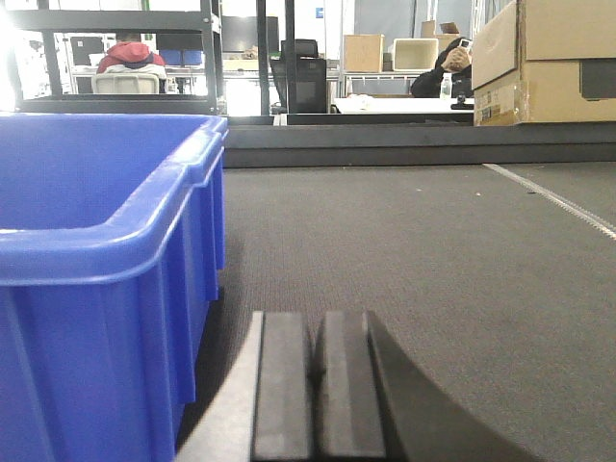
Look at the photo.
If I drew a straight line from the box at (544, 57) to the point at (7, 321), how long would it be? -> Approximately 1026 mm
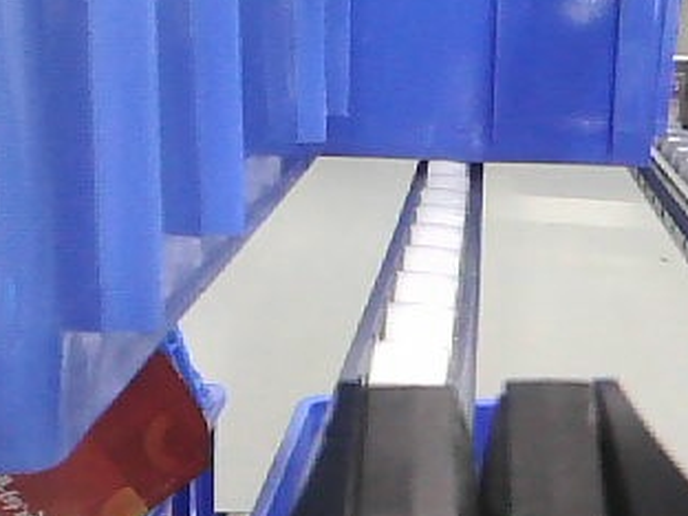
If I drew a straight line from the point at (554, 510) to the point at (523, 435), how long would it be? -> Approximately 9 mm
